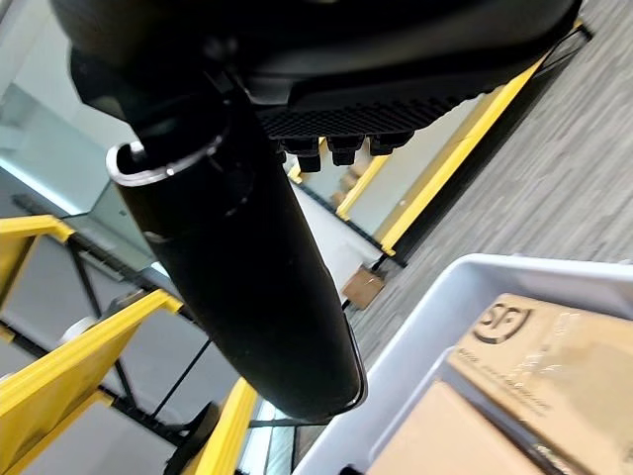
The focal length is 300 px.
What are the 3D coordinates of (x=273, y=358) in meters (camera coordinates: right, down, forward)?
(-0.010, 0.026, 0.068)

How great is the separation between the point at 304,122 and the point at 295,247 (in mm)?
28

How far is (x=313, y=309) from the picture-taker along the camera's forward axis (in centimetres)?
6.6

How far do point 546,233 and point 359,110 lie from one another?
1.292 meters

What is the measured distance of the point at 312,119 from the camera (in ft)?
0.211

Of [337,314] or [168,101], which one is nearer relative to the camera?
[168,101]

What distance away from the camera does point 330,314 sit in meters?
0.070

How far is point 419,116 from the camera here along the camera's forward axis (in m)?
0.065

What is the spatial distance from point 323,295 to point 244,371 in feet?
0.085

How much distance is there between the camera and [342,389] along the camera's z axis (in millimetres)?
79

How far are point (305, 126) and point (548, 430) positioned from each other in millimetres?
319

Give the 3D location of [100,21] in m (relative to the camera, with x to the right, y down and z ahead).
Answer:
(-0.030, -0.031, 0.041)

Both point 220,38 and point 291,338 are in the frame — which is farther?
point 291,338

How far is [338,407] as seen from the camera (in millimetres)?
83

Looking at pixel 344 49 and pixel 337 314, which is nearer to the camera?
pixel 344 49

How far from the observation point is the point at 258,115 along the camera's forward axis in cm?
6.1

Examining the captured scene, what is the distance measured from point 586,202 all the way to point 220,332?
1311mm

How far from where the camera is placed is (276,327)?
6.5 centimetres

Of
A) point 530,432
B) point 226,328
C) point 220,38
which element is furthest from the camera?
point 530,432

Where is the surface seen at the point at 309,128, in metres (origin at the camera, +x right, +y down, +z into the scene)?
(-0.001, -0.027, 0.069)

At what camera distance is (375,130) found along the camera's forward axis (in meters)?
0.071

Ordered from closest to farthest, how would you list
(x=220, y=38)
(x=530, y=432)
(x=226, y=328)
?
(x=220, y=38) < (x=226, y=328) < (x=530, y=432)
